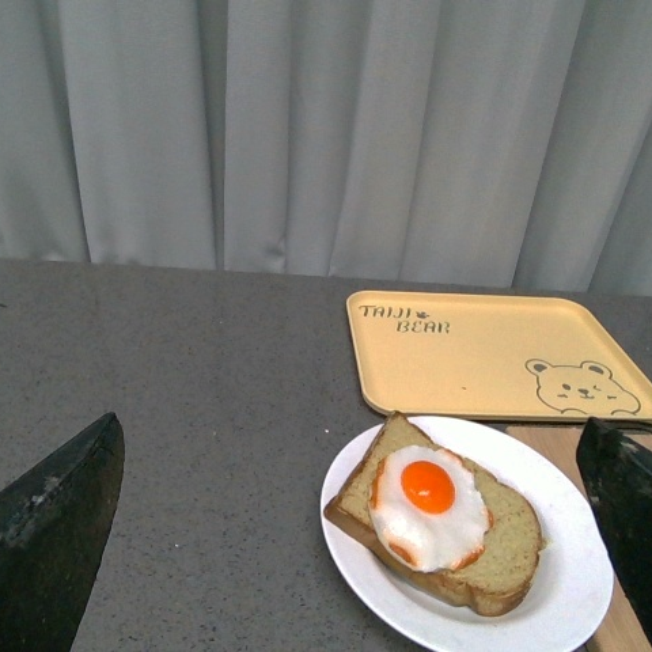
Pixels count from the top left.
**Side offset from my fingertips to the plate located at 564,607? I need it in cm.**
Right: 16.2 centimeters

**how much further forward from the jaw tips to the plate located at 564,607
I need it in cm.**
13.2 centimeters

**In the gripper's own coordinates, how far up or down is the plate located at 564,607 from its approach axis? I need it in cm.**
Down: 25.3 centimeters

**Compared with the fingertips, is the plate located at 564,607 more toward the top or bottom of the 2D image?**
Bottom

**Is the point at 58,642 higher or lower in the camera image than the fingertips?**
Lower

